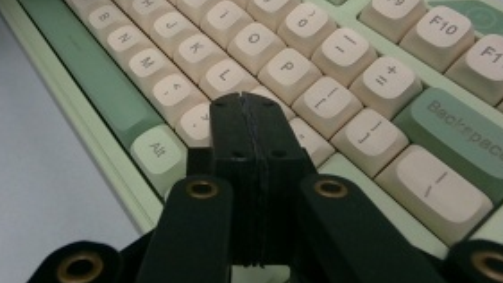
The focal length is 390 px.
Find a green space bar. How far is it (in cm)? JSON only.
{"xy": [127, 111], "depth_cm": 15.2}
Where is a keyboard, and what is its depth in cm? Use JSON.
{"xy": [426, 86], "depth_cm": 13.3}
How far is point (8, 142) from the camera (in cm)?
18.8
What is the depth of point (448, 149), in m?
0.12
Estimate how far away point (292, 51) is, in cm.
14.8
